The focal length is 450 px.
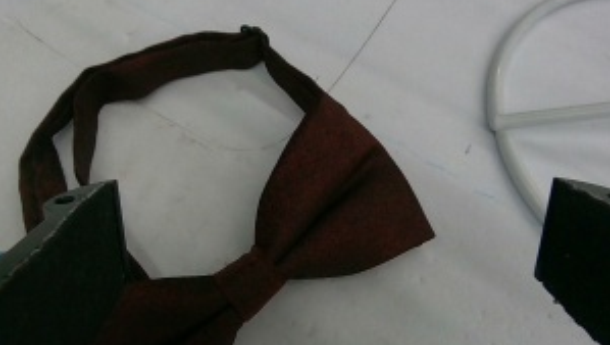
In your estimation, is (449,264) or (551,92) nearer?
(449,264)

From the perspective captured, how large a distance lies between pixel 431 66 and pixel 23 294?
0.158m

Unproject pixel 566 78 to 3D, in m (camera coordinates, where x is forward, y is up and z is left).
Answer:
(0.176, 0.036, -0.100)

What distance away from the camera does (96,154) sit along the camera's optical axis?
5.98 inches

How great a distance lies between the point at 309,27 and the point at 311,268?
3.94 inches

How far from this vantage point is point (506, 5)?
0.189 meters

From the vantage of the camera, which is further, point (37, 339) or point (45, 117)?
point (45, 117)

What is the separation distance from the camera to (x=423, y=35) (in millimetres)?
181

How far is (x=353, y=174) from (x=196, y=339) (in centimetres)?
6.6

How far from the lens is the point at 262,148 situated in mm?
157

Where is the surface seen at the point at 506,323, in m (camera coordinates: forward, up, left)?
(0.138, -0.047, -0.062)

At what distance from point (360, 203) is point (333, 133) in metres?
0.023

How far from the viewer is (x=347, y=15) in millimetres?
183

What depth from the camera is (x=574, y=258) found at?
0.085 meters

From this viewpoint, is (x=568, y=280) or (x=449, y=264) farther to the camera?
(x=449, y=264)

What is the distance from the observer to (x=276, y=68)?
0.165 meters

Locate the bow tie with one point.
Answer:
(331, 188)

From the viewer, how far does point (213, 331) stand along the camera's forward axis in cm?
11.7
